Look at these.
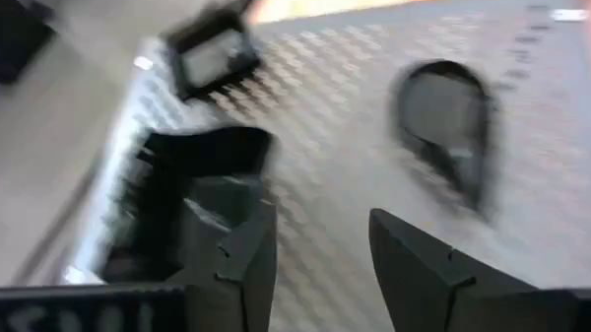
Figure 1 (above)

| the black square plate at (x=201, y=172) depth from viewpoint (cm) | 20.7 |
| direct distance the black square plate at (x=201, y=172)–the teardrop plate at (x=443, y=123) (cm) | 14.7 |
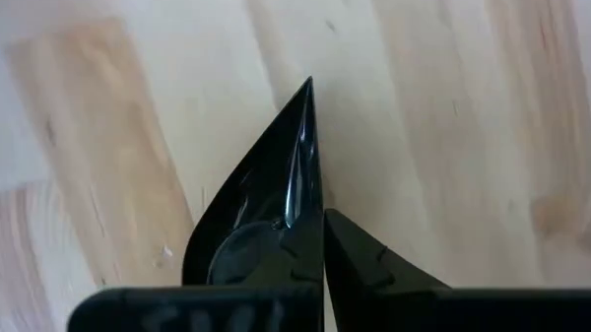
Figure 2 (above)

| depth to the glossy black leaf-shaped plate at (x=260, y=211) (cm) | 11.6 |
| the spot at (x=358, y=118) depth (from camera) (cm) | 13.5 |
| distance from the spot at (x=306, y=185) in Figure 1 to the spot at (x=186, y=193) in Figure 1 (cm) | 7.8 |
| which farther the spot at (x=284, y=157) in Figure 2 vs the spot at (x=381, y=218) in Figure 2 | spot at (x=381, y=218) in Figure 2 |
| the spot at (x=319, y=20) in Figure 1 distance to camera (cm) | 23.5 |
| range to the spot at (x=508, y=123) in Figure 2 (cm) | 14.7 |
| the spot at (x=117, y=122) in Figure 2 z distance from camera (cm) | 12.4 |
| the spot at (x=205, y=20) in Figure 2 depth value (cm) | 12.3 |
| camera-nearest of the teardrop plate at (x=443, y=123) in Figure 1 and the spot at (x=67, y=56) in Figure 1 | teardrop plate at (x=443, y=123) in Figure 1 |
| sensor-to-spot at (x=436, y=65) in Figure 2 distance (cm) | 14.1 |
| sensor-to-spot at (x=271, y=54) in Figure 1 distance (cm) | 23.8 |
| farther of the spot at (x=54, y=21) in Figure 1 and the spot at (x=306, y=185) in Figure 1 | spot at (x=54, y=21) in Figure 1 |
